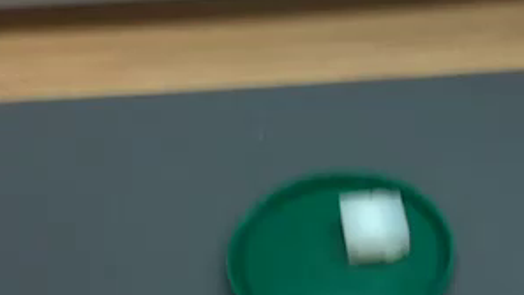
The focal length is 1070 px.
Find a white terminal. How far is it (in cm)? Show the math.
Pixel: (374, 230)
Opposite edges: (342, 229), (407, 224)
Size in pixels = √((407 - 342)² + (229 - 224)²) = 65 px
Physical size ≈ 2.6 cm
Distance from the camera = focal length · physical size / size in pixels = 1070 · 2.6 / 65 = 42.8 cm
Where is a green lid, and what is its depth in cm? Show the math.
Pixel: (337, 262)
Opposite edges: (226, 261), (452, 261)
Size in pixels = 452 - 226 = 226 px
Physical size ≈ 8.7 cm
Distance from the camera = focal length · physical size / size in pixels = 1070 · 8.7 / 226 = 41.2 cm
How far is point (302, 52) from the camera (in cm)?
51.1
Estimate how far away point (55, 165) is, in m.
0.47
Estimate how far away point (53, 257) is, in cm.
43.1
